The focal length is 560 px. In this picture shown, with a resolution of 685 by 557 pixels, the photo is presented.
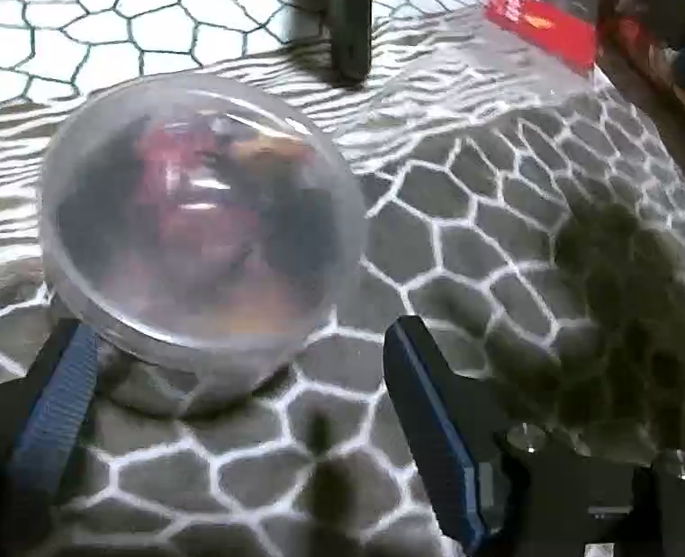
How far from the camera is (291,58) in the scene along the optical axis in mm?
251

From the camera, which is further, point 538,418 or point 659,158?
point 659,158

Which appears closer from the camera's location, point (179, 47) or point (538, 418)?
point (538, 418)

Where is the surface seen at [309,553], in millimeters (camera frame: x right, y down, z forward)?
(-7, 84, 154)

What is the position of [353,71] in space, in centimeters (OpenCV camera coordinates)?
(0.7, -9.4, 24.3)

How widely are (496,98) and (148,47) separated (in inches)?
7.28

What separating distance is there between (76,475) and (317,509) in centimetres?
7.2

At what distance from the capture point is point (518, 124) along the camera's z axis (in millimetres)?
283

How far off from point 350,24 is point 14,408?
0.656ft

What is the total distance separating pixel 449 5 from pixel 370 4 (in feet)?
0.455

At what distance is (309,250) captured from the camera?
5.42 inches

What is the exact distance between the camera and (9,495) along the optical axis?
0.219 ft

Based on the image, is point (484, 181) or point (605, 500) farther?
point (484, 181)

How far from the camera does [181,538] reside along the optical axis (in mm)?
144

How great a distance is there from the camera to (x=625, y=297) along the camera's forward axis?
24.8 cm

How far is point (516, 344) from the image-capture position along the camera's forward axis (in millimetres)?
214

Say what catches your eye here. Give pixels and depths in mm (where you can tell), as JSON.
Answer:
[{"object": "grey patterned cloth", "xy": [515, 214], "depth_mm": 248}, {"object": "clear round plastic tub", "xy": [201, 214]}]

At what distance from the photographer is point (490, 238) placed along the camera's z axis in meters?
0.236
